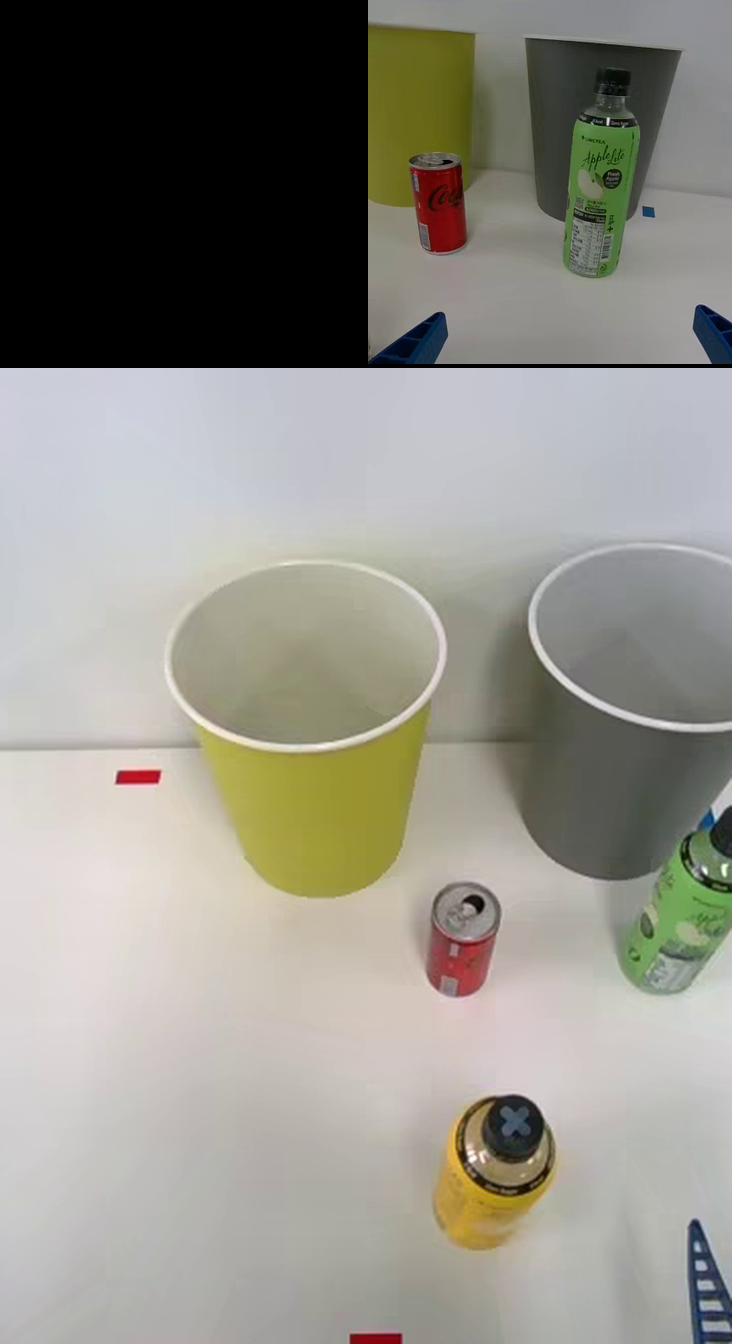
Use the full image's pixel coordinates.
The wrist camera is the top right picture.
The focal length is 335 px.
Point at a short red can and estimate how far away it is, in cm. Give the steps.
Position in the image: (437, 203)
Edges: (434, 153), (442, 254)
Size in pixels = √((442 - 434)² + (254 - 153)²) = 101 px
Physical size ≈ 11.2 cm
Depth = focal length × physical size / size in pixels = 335 × 11.2 / 101 = 37.1 cm
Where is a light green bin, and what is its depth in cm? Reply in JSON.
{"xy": [415, 111], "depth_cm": 41.6}
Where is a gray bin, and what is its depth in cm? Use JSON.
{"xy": [556, 119], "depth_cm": 40.2}
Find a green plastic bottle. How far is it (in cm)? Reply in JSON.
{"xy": [598, 193], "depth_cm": 31.4}
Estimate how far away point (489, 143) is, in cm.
61.1
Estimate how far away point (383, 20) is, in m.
0.524
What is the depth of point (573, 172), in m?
0.320
